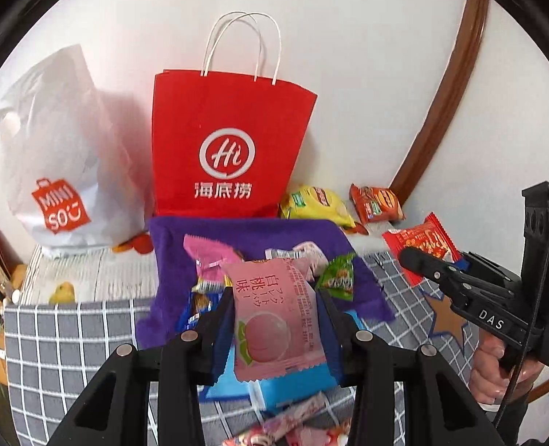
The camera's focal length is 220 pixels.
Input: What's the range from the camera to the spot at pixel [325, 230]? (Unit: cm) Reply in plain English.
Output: Seen from the camera, the spot at pixel [325, 230] lies at a depth of 45.0 cm.
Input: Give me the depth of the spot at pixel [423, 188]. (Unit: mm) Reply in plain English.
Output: From the lens, the spot at pixel [423, 188] is about 601 mm away.
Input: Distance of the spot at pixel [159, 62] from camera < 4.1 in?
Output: Nope.
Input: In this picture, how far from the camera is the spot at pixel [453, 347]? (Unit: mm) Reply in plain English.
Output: The camera sees the spot at pixel [453, 347] at a depth of 292 mm.
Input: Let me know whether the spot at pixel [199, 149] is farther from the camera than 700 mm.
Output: Nope.
